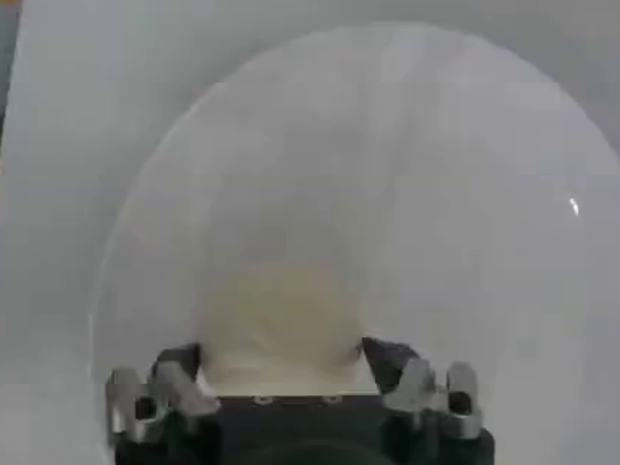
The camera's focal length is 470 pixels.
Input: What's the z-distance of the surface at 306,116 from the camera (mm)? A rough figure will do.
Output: approx. 234 mm
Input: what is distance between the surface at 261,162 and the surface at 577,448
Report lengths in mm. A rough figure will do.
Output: approx. 249 mm
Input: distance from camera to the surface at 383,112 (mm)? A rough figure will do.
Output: approx. 247 mm
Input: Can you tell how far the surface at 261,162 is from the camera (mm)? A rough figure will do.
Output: approx. 228 mm
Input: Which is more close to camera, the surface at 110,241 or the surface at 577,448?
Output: the surface at 110,241
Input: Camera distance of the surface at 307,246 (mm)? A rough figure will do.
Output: approx. 237 mm
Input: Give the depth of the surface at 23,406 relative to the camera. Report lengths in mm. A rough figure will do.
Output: approx. 197 mm
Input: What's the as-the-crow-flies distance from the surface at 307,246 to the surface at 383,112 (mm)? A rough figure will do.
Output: approx. 79 mm
